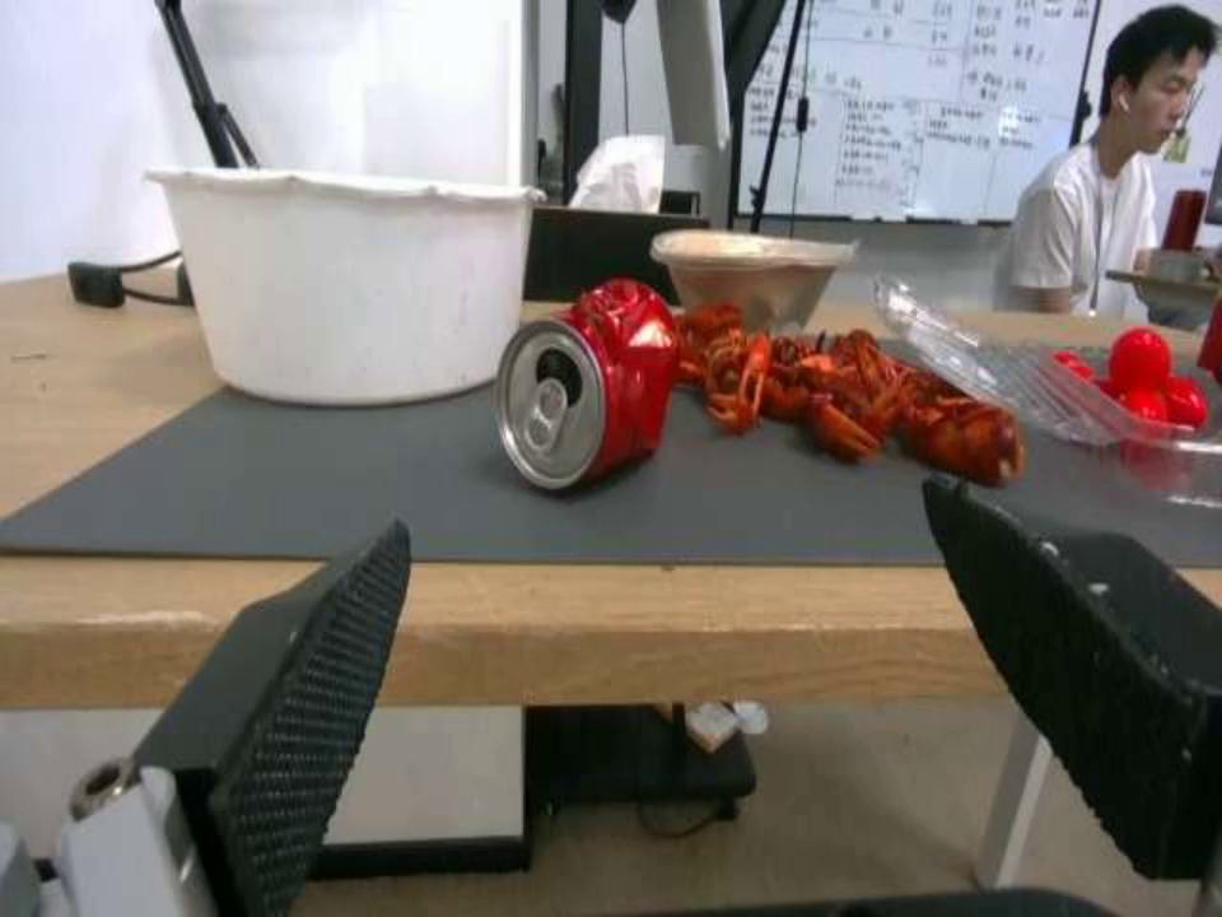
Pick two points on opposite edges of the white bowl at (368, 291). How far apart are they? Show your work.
Actual size: about 18.3 cm
Edge pixels: (191, 282), (521, 299)
Size in pixels = sqrt((521 - 191)^2 + (299 - 282)^2) = 330 px
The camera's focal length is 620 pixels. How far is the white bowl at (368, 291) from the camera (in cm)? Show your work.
Depth = focal length * actual size / size in pixels = 620 * 18.3 / 330 = 34.4 cm
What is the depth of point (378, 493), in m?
0.25
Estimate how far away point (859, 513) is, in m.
0.26
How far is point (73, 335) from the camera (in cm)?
44.5
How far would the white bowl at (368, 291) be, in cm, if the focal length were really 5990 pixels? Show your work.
Depth = focal length * actual size / size in pixels = 5990 * 18.3 / 330 = 332.2 cm
